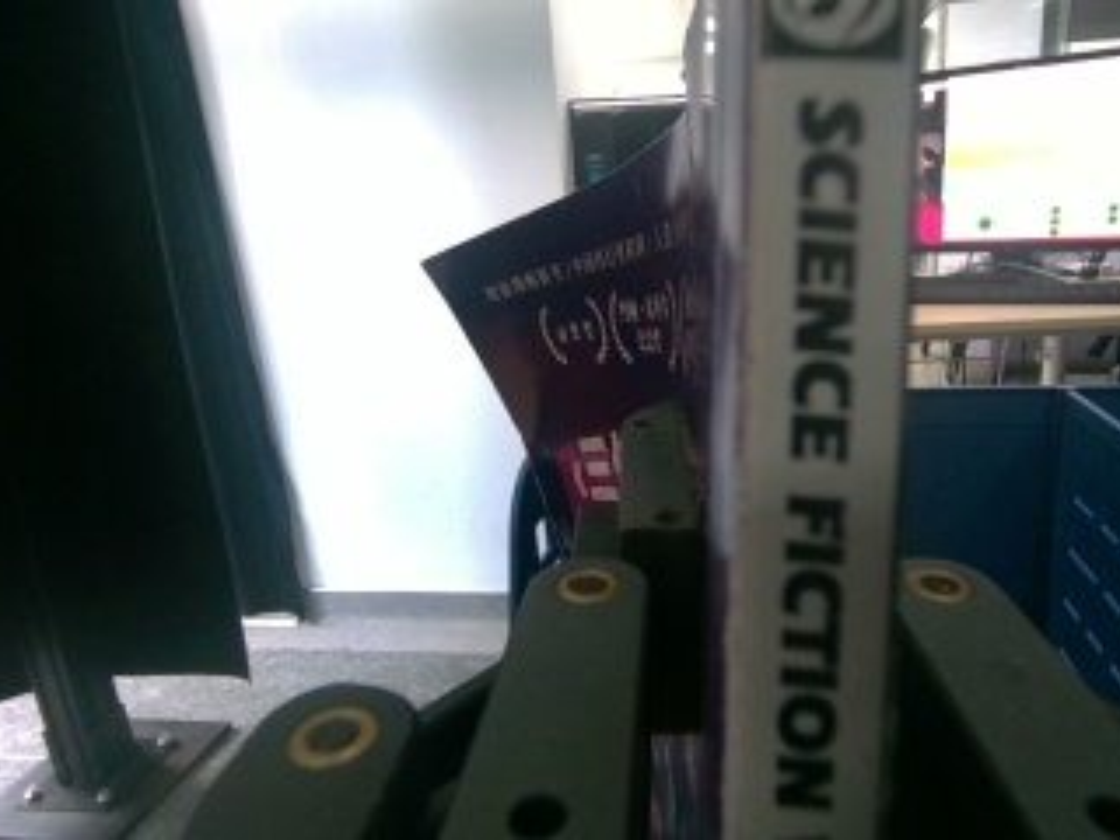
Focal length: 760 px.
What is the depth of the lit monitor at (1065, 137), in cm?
141.1
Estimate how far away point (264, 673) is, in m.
1.687
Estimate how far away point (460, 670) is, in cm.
167.1
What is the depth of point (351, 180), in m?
1.660
